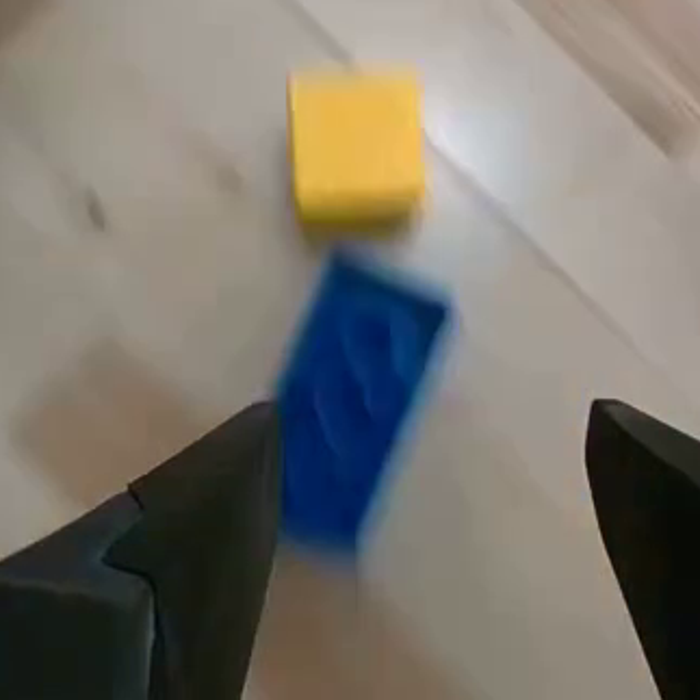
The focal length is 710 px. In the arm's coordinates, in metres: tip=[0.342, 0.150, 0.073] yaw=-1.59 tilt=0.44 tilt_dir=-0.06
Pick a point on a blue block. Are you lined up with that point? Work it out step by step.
Blue block: at (356, 419)
Spot straight below the gripper: (406, 413)
Gap right in the image ≈ -0.011 m
Gap up in the image ≈ -0.001 m
Image right, in the arm's axes = (cos(yaw), sin(yaw)) = (cos(-1.59), sin(-1.59)) = (-0.019, -1.000)
Image up, in the arm's axes = (-sin(yaw), cos(yaw)) = (1.000, -0.019)
Move = gap right × image right + gap up × image up = -0.011 × (-0.019, -1.000) + (-0.001) × (1.000, -0.019) = (-0.001, 0.011) m
New position = tip + move = (0.342, 0.150) + (-0.001, 0.011) = (0.341, 0.161) m
Distance to move = √((-0.001)² + 0.011²) = 0.011 m
Lined up (within 0.02 m)? 0.011 < 0.02, so yes
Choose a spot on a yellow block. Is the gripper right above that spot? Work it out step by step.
Yellow block: at (356, 146)
Spot straight below the gripper: (406, 413)
Gap right in the image ≈ -0.012 m
Gap up in the image ≈ 0.061 m
Image right, in the arm's axes = (cos(yaw), sin(yaw)) = (cos(-1.59), sin(-1.59)) = (-0.019, -1.000)
Image up, in the arm's axes = (-sin(yaw), cos(yaw)) = (1.000, -0.019)
Move = gap right × image right + gap up × image up = -0.012 × (-0.019, -1.000) + 0.061 × (1.000, -0.019) = (0.061, 0.011) m
New position = tip + move = (0.342, 0.150) + (0.061, 0.011) = (0.403, 0.161) m
Distance to move = √(0.061² + 0.011²) = 0.062 m
Lined up (within 0.02 m)? 0.062 ≥ 0.02, so no
